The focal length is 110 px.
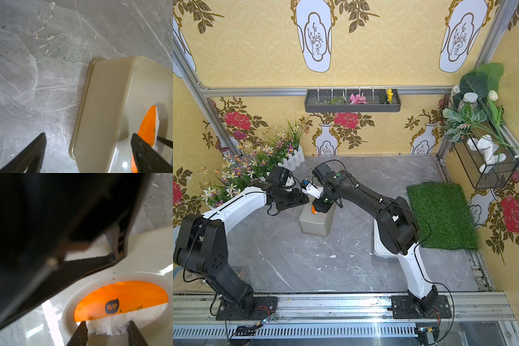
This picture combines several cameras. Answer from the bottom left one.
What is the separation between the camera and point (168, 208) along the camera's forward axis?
0.557 ft

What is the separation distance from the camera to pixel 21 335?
221 mm

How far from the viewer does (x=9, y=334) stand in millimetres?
228

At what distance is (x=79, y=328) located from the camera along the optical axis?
83 millimetres

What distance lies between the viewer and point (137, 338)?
0.07 meters

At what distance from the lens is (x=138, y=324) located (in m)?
0.11

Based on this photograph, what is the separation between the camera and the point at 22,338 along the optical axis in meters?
0.22

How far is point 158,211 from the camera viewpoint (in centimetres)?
17.4

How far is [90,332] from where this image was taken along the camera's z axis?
12.0cm
